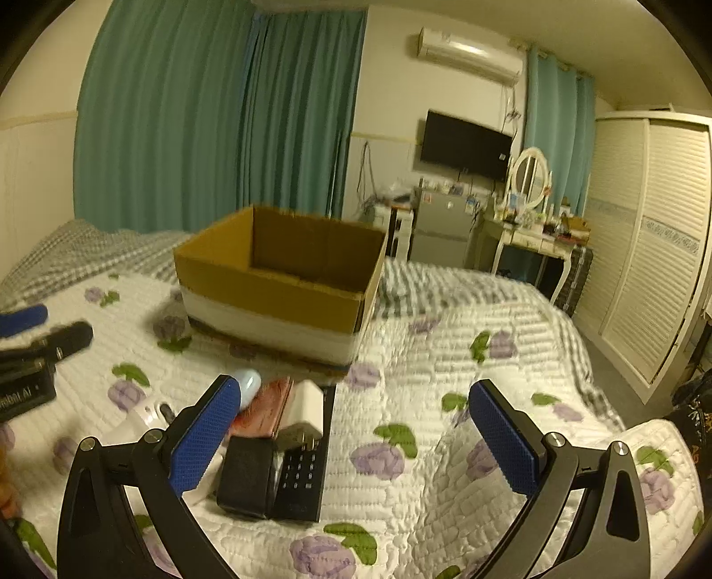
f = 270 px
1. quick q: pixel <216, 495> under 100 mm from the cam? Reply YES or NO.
NO
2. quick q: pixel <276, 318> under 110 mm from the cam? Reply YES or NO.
NO
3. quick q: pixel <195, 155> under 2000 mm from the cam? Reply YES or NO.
YES
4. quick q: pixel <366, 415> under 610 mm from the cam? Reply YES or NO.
YES
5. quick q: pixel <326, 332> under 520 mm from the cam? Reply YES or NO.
YES
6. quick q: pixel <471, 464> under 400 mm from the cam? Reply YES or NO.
YES
